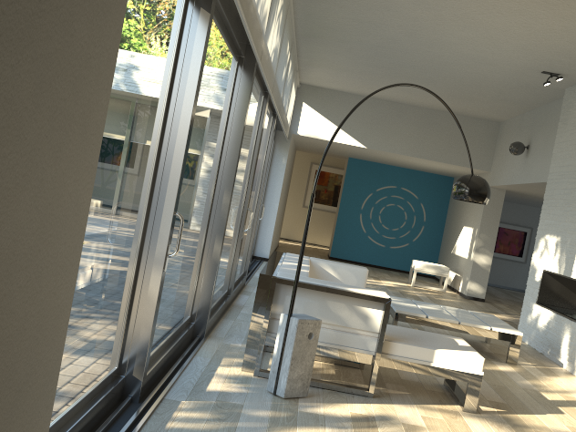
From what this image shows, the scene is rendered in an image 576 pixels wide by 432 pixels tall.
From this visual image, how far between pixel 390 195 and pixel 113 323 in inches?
534

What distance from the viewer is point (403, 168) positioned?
17.0 m

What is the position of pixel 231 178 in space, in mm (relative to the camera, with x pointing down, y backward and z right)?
(-279, -5999, -418)

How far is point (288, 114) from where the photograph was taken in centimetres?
1222

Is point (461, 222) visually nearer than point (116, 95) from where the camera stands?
No

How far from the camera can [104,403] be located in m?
3.76

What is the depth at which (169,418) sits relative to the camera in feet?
12.9

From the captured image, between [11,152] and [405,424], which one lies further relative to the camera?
[405,424]

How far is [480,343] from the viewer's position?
8.53 metres

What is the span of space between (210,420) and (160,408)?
0.86ft

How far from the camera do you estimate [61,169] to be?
189cm

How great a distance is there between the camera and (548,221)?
9.27 metres

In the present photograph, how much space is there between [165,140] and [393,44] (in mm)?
5445

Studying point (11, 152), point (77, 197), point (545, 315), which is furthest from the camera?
point (545, 315)

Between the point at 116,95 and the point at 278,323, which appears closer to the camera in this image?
the point at 116,95

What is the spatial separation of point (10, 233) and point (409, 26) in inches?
273

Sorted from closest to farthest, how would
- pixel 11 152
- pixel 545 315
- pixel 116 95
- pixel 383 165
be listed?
pixel 11 152, pixel 116 95, pixel 545 315, pixel 383 165

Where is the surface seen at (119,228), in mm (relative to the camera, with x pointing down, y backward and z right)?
(54, -3601, -737)

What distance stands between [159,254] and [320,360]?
2.22 m

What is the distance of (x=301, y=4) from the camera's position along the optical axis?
26.3 feet

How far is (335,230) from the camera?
1709 cm

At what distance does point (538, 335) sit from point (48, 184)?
7854 mm

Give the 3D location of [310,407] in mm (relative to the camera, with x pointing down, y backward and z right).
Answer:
(1094, -4600, 128)
